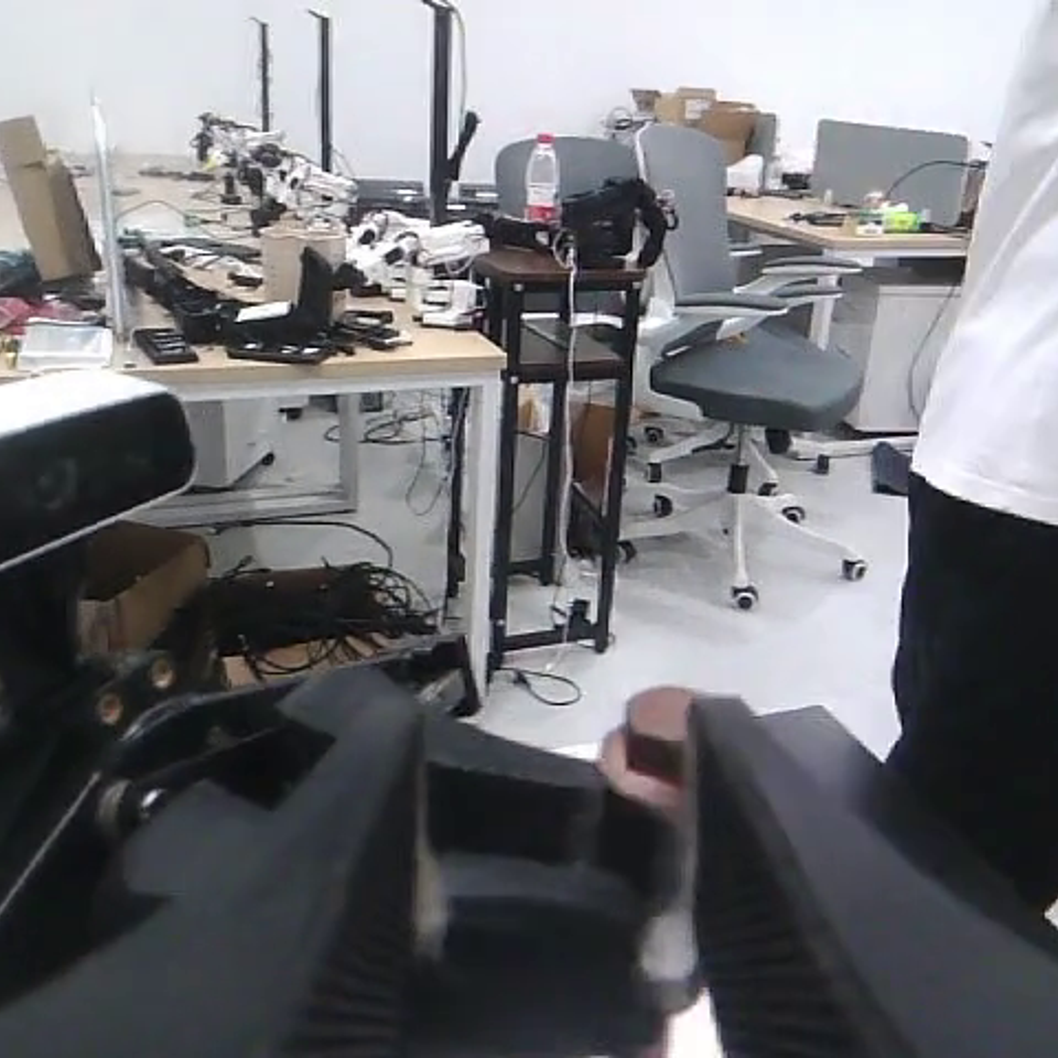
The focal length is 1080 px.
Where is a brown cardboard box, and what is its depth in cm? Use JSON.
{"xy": [42, 188], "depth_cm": 189.3}
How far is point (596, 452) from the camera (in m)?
2.509
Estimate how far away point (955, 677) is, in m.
0.797
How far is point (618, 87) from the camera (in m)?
4.278
